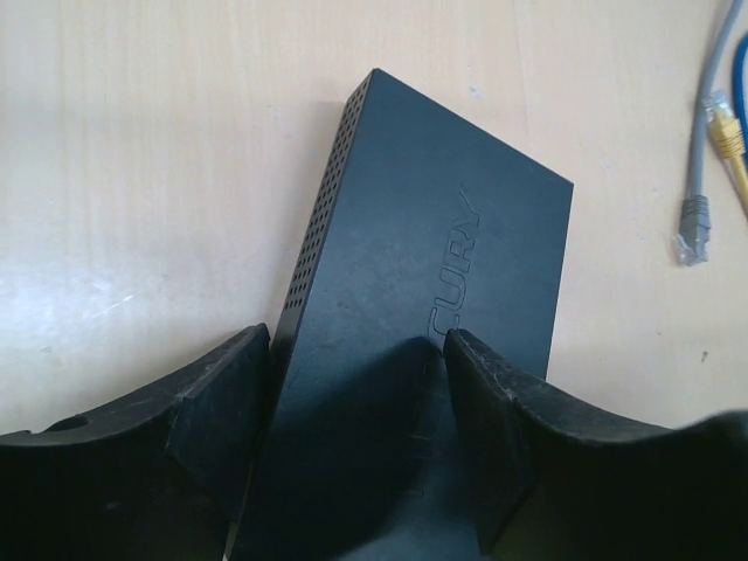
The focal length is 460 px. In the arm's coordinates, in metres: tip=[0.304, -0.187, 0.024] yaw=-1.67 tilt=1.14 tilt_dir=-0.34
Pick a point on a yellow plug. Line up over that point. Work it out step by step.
Yellow plug: pixel (726, 131)
Spot straight below the gripper: (359, 336)
Offset right in the image: about 0.253 m
Offset up in the image: about 0.136 m
Image right, in the arm's axes = (cos(yaw), sin(yaw)) = (cos(-1.67), sin(-1.67)) = (-0.099, -0.995)
Image up, in the arm's axes = (-sin(yaw), cos(yaw)) = (0.995, -0.099)
Move = offset right * image right + offset up * image up = 0.253 * (-0.099, -0.995) + 0.136 * (0.995, -0.099) = (0.110, -0.265) m
Target = tip + move = (0.304, -0.187) + (0.110, -0.265) = (0.414, -0.452) m
Length of the move = sqrt(0.110^2 + (-0.265)^2) = 0.287 m
Lined up to begin with (within 0.02 m)? 0.287 >= 0.02, so no
